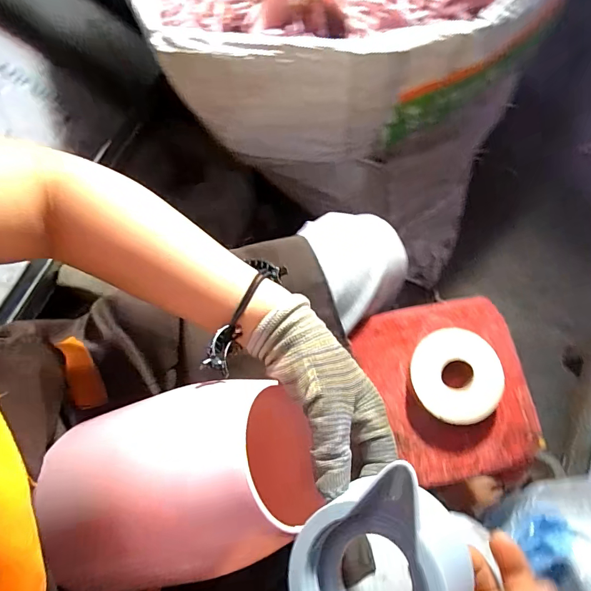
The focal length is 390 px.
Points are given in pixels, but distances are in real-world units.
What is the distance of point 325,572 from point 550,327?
86.1 cm

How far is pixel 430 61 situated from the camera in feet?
1.652

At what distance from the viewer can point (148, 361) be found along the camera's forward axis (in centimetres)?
42.3

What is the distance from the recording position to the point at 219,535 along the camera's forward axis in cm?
22.8

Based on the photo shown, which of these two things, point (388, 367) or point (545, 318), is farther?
point (545, 318)

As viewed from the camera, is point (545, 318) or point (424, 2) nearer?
point (424, 2)

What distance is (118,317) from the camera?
0.432m

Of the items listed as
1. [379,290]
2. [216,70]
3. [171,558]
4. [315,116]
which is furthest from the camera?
[315,116]

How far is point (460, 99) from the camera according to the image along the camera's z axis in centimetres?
61.8

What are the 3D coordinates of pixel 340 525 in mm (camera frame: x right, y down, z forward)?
(27, 133, 210)

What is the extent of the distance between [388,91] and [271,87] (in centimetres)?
15.6

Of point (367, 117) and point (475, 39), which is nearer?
point (475, 39)

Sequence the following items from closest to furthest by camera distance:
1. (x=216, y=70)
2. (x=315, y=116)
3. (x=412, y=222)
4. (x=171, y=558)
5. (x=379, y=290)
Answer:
(x=171, y=558) < (x=379, y=290) < (x=216, y=70) < (x=315, y=116) < (x=412, y=222)

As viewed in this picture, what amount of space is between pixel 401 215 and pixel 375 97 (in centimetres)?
30.7

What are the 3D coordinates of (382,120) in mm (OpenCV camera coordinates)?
(134, -254, 599)

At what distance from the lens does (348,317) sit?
0.451 meters

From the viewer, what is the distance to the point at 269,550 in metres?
0.241

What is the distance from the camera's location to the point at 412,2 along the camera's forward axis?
0.557 m

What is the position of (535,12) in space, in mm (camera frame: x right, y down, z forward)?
(313, -358, 515)

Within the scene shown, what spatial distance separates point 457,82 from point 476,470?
20.60 inches

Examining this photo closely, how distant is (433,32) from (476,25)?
0.049 m

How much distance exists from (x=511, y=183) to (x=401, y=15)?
62.7 centimetres

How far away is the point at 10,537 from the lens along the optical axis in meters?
0.184
